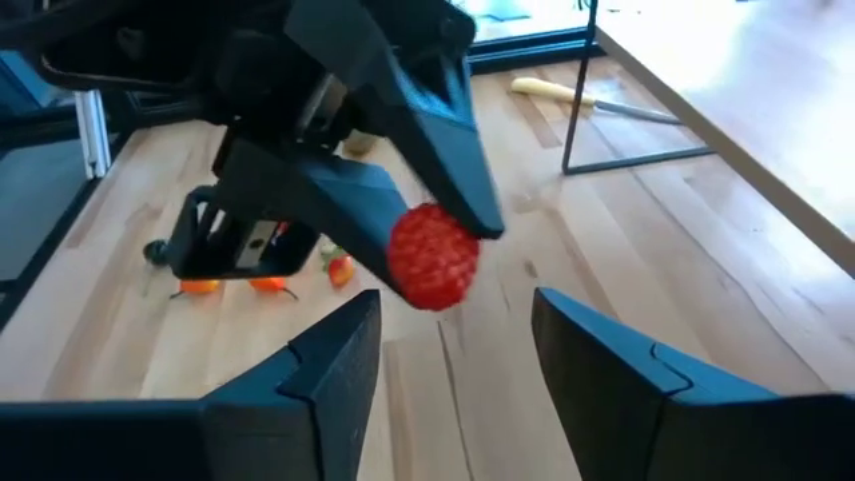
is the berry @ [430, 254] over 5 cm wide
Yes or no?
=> No.
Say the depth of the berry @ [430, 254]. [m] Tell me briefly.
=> From where the picture was taken, the berry @ [430, 254] is about 0.095 m away.
